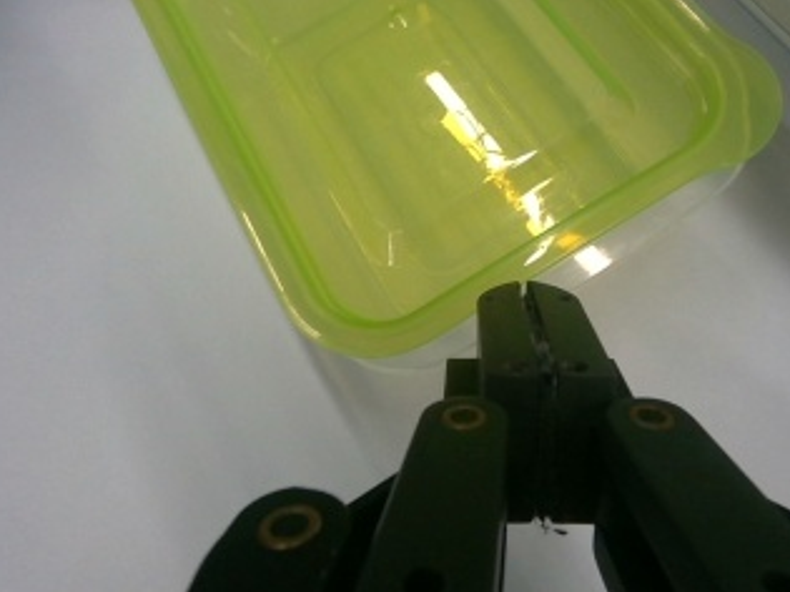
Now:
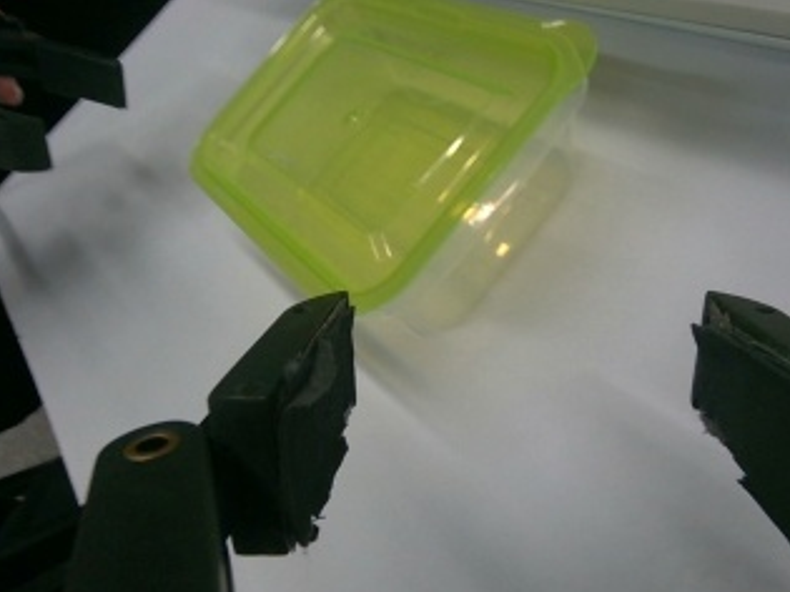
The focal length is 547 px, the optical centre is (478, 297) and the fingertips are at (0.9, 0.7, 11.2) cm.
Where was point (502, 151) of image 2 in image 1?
[618, 199]
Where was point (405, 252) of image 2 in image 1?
[437, 281]
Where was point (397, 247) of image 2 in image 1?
[426, 262]
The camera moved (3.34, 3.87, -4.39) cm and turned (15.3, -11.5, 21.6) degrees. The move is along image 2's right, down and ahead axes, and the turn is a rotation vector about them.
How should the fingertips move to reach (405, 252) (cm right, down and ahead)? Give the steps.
Match in image 1: (437, 281)
Lens distortion: small
Corrected for the turn = (437, 281) rotated by (-15.3, 11.5, -21.6) degrees = (571, 423)
Shift in y = 423 - 252 = 171 px
Pixels from centre = 423 - 297 = 126 px
Depth = (focal length × move down - pixels from centre × move ahead) / shift = (547 × 3.87 - 126 × (-4.39)) / 171 = (2116.89 - (-553.14)) / 171 = 2670.03 / 171 = 15.6 cm
Right of the camera = (x - centre x) × depth / focal length = (405 - 478) × 15.6 / 547 = -2.1 cm
Down from the camera = (y - centre y) × depth / focal length = (252 - 297) × 15.6 / 547 = -1.3 cm
Offset = (right, down, depth) - fingertips = (-2.1, -1.3, 15.6) - (0.9, 0.7, 11.2) = (-3.0, -2.0, 4.4) cm
Would the fingertips close on that exact spot? no
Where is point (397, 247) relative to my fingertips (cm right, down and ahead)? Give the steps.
Match in image 1: (426, 262)
Lens distortion: small
Corrected for the turn = (426, 262) rotated by (-15.3, 11.5, -21.6) degrees = (553, 408)
Shift in y = 408 - 247 = 161 px
Pixels from centre = 408 - 297 = 111 px
Depth = (focal length × move down - pixels from centre × move ahead) / shift = (547 × 3.87 - 111 × (-4.39)) / 161 = (2116.89 - (-487.29)) / 161 = 2604.18 / 161 = 16.2 cm
Right of the camera = (x - centre x) × depth / focal length = (397 - 478) × 16.2 / 547 = -2.4 cm
Down from the camera = (y - centre y) × depth / focal length = (247 - 297) × 16.2 / 547 = -1.5 cm
Offset = (right, down, depth) - fingertips = (-2.4, -1.5, 16.2) - (0.9, 0.7, 11.2) = (-3.3, -2.2, 5.0) cm
Would the fingertips close on that exact spot? no
